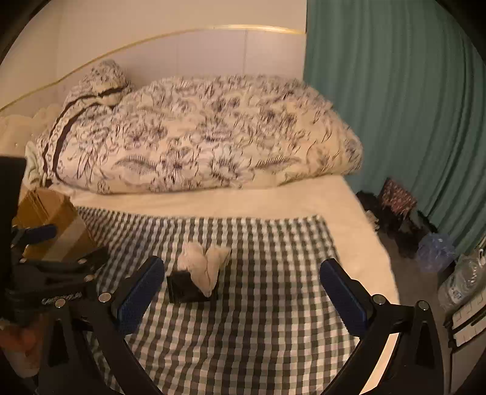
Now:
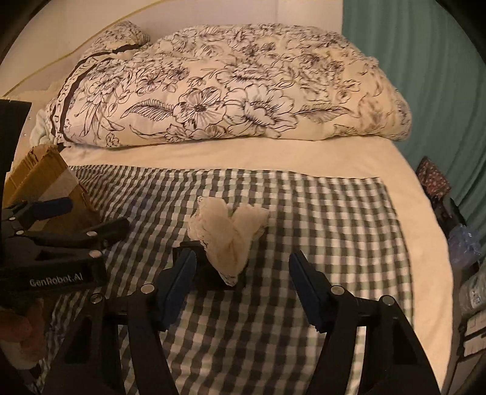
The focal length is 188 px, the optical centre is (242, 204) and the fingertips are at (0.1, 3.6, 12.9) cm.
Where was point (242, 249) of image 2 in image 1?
[213, 276]
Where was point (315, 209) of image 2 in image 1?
[265, 244]
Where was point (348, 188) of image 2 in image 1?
[292, 227]
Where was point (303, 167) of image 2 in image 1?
[260, 212]
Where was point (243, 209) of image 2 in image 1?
[212, 249]
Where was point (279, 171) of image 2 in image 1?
[239, 218]
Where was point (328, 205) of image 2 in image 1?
[275, 240]
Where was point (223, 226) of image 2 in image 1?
[200, 260]
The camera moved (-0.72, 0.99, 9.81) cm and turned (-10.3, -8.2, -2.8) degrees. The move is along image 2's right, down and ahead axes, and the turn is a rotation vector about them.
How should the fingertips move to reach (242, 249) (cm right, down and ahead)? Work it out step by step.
In image 1: (213, 276)
Lens distortion: too large to triangulate
Depth by eye ~ 15.4 cm
Right of the camera = (x - centre x) * depth / focal length = (242 - 242) * 15.4 / 188 = 0.0 cm
Down from the camera = (y - centre y) * depth / focal length = (249 - 204) * 15.4 / 188 = 3.7 cm
Offset = (right, down, depth) - fingertips = (0.0, 3.7, 15.4) - (0.1, 3.6, 12.9) = (-0.1, 0.1, 2.5) cm
If I closed now, would that point be between the fingertips? no
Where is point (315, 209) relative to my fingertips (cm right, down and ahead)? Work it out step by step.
In image 1: (265, 244)
Lens distortion: too large to triangulate
Depth by eye ~ 22.7 cm
Right of the camera ~ 9.3 cm
Down from the camera ~ 0.7 cm
Offset = (right, down, depth) - fingertips = (9.3, 0.7, 22.7) - (0.1, 3.6, 12.9) = (9.2, -2.9, 9.8) cm
If I closed now, would that point be between the fingertips? no
